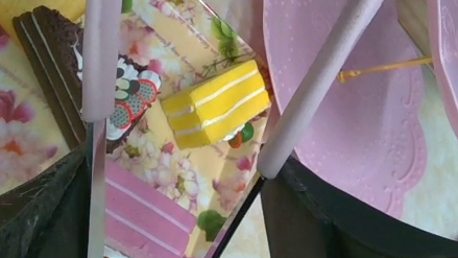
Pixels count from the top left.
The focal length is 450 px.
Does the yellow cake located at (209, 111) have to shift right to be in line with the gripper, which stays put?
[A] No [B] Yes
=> [A]
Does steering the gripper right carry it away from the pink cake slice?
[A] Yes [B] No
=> [A]
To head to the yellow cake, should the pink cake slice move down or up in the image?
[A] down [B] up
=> [B]
